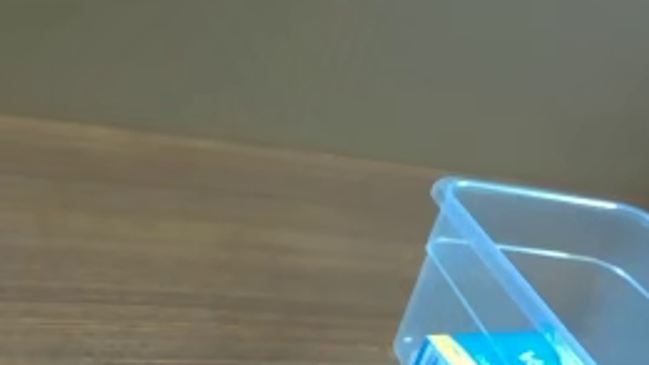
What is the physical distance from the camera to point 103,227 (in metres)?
0.477

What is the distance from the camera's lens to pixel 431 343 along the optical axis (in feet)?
1.339

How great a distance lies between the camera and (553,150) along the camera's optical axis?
2.509 feet

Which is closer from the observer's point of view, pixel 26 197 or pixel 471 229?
pixel 471 229

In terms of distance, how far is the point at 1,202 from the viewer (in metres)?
0.468

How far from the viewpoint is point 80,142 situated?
1.880 feet

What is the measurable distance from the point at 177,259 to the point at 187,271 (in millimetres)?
12

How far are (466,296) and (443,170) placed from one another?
13.43 inches

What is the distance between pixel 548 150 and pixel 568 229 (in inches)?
12.62

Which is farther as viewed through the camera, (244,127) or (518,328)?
(244,127)

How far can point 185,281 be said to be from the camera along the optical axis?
45.1cm

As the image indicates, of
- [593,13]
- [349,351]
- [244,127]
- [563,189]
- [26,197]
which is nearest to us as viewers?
[349,351]

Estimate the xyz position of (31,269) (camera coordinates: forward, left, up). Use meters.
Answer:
(0.414, 0.157, -0.047)

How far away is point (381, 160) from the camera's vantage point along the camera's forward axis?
70.8 cm

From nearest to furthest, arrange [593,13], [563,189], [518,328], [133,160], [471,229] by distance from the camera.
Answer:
[518,328]
[471,229]
[133,160]
[593,13]
[563,189]

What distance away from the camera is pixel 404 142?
0.712m

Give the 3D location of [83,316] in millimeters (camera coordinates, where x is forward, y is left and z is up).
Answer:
(393, 122, -68)

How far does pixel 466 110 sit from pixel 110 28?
0.307m

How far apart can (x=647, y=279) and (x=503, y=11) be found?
0.970 ft

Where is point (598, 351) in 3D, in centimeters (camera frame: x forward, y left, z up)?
(46.5, -14.4, -9.2)

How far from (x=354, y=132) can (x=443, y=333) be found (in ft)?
0.999

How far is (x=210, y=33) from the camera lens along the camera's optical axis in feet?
1.991

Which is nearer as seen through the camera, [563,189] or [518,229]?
[518,229]
